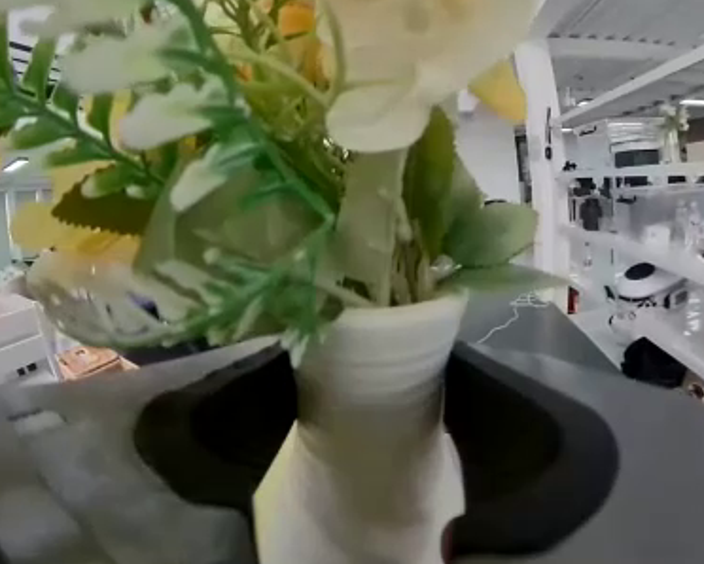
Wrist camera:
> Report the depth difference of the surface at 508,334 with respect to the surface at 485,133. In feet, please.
-8.9
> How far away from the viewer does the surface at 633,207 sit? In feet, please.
3.7
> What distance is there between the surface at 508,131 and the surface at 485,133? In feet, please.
1.6
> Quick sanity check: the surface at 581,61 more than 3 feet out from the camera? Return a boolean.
true
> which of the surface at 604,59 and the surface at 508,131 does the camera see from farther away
surface at 508,131
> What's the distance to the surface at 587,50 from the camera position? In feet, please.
5.8
